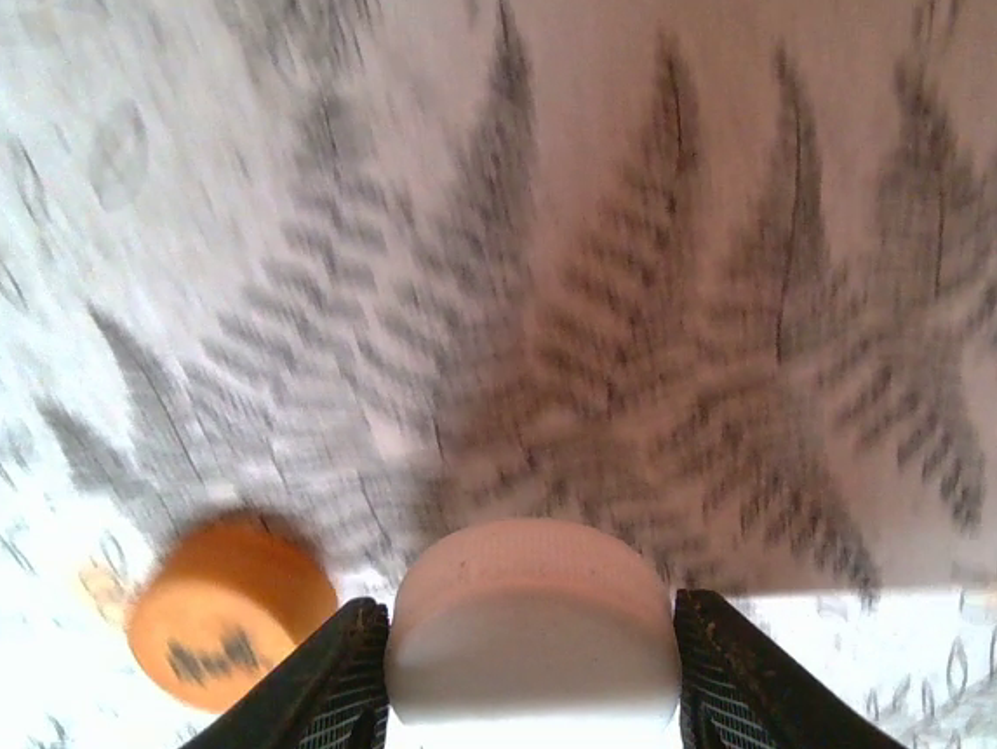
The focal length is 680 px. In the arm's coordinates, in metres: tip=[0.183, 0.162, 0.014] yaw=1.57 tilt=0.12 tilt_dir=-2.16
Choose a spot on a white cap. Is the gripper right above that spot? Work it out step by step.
White cap: at (535, 638)
Where the gripper would land: (533, 627)
Offset right in the image: about 0.001 m
Offset up in the image: about 0.008 m
Image right, in the arm's axes = (cos(yaw), sin(yaw)) = (cos(1.57), sin(1.57)) = (0.001, 1.000)
Image up, in the arm's axes = (-sin(yaw), cos(yaw)) = (-1.000, 0.001)
Move = offset right * image right + offset up * image up = 0.001 * (0.001, 1.000) + 0.008 * (-1.000, 0.001) = (-0.008, 0.001) m
Target = tip + move = (0.183, 0.162) + (-0.008, 0.001) = (0.175, 0.163) m
Length of the move = sqrt((-0.008)^2 + 0.001^2) = 0.008 m
Lined up (within 0.02 m)? 0.008 < 0.02, so yes
